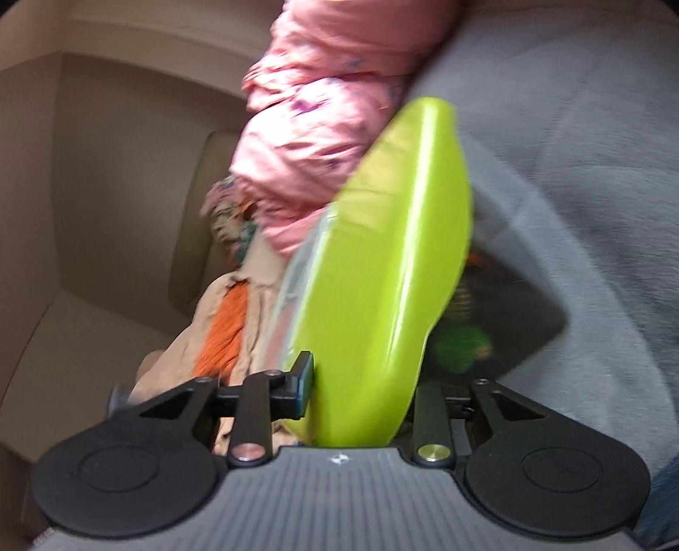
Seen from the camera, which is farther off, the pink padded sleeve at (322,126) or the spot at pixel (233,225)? The spot at pixel (233,225).
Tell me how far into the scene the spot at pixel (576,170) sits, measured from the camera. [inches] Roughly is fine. Approx. 8 in.
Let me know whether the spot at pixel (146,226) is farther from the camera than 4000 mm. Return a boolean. False
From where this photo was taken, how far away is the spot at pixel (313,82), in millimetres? Approx. 639 mm.
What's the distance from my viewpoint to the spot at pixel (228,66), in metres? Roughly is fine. Approx. 1.29 m.
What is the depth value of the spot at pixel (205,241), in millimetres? Approx. 2249 mm.
